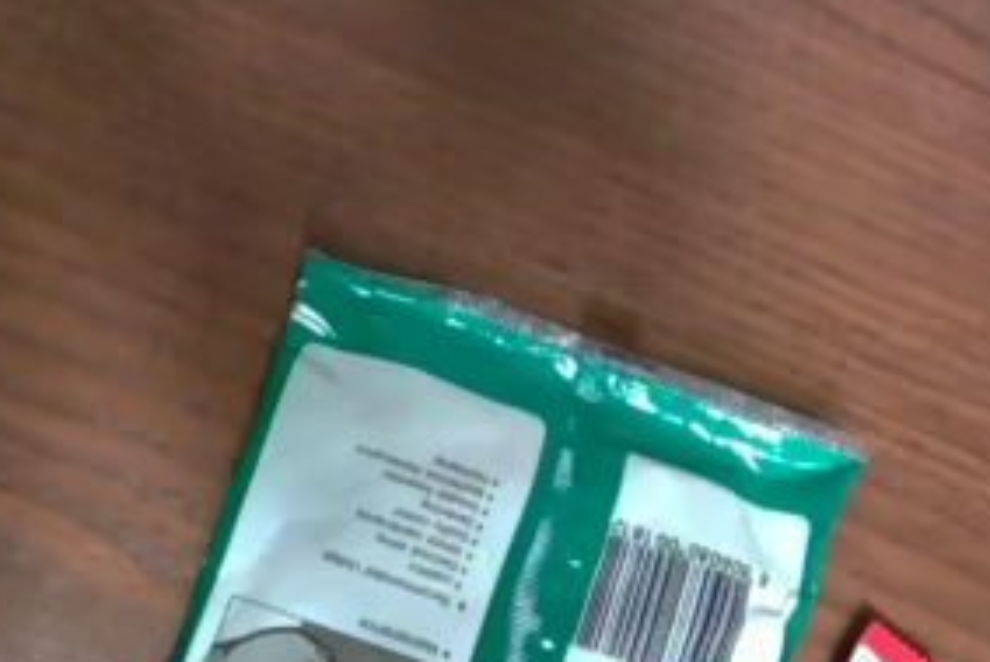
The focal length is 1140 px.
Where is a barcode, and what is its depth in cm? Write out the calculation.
Position in the image: (666, 611)
Edge pixels: (596, 582), (739, 629)
Apparent span = sqrt((739 - 596)**2 + (629 - 582)**2) = 151 px
Physical span ~ 3.5 cm
Distance = focal length * physical span / apparent span = 1140 * 3.5 / 151 = 26.4 cm
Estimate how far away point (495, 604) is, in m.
0.26
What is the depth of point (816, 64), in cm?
28.9
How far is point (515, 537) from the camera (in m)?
0.26
